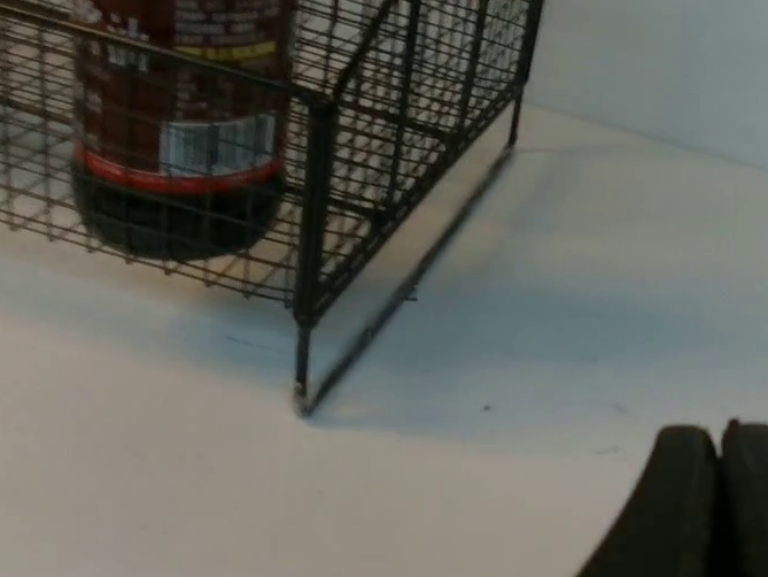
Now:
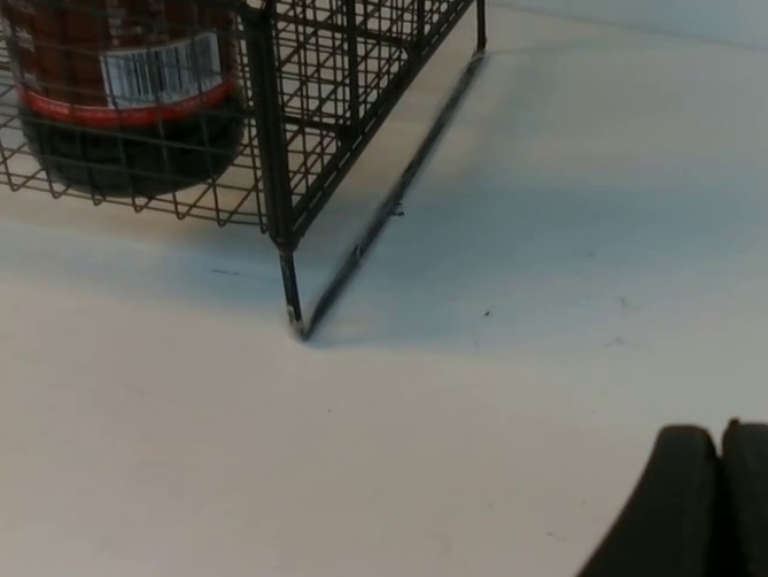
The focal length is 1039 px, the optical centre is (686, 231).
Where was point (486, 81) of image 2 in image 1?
[511, 176]
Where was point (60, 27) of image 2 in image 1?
[130, 94]
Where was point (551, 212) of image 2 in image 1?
[563, 313]
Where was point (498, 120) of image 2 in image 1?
[520, 217]
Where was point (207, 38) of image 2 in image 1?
[265, 119]
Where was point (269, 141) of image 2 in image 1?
[311, 222]
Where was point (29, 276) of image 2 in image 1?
[52, 324]
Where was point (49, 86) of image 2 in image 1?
[108, 148]
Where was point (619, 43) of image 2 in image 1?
[643, 154]
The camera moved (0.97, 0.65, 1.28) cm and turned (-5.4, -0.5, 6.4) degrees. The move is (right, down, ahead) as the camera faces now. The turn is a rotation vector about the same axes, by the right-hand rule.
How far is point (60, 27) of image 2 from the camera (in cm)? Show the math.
Same point in image 1: (130, 94)
Lens distortion: small
Corrected for the turn = (130, 94) rotated by (5.4, 0.5, -6.4) degrees = (116, 57)
Shift in x = 116 - 60 = 56 px
Pixels from centre = 116 - 686 = -570 px
Depth = (focal length * move right - pixels from centre * move ahead) / shift = (1039 * 0.97 - (-570) * 1.28) / 56 = (1007.83 - (-729.6)) / 56 = 1737.43 / 56 = 31.0 cm
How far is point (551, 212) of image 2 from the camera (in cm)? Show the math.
Same point in image 1: (563, 313)
Lens distortion: small
Corrected for the turn = (563, 313) rotated by (5.4, 0.5, -6.4) degrees = (577, 228)
Shift in x = 577 - 551 = 26 px
Pixels from centre = 577 - 686 = -109 px
Depth = (focal length * move right - pixels from centre * move ahead) / shift = (1039 * 0.97 - (-109) * 1.28) / 26 = (1007.83 - (-139.52)) / 26 = 1147.35 / 26 = 44.1 cm
